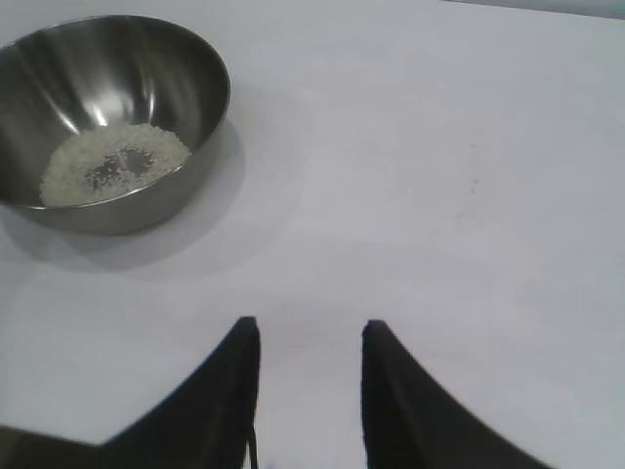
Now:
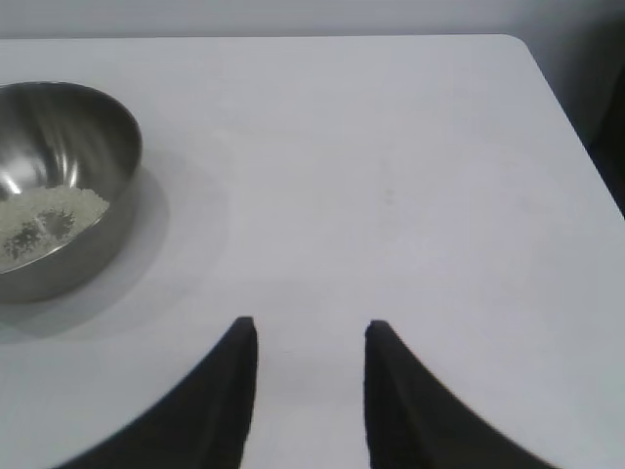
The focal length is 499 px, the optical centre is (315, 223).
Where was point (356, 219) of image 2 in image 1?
[436, 204]
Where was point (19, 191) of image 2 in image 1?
[105, 123]
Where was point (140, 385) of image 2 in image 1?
[197, 335]
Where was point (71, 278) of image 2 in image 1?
[146, 220]
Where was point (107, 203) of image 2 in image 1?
[187, 149]
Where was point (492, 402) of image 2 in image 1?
[554, 424]
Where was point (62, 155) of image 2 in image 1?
[151, 93]
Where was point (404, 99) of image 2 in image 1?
[508, 79]
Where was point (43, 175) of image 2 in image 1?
[130, 111]
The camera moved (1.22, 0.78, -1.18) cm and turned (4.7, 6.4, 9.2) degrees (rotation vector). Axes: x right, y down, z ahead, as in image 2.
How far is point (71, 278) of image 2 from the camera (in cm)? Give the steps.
Same point in image 1: (146, 220)
Lens distortion: small
Corrected for the turn = (146, 220) rotated by (-4.7, -6.4, -9.2) degrees = (85, 295)
Parallax in y = 295 − 278 = 17 px
Pixels from centre = 295 − 223 = 72 px
Depth = (focal length × move down − pixels from centre × move ahead) ÷ parallax = (499 × 0.78 − 72 × (-1.18)) ÷ 17 = (389.22 − (-84.96)) ÷ 17 = 474.18 ÷ 17 = 27.9 cm
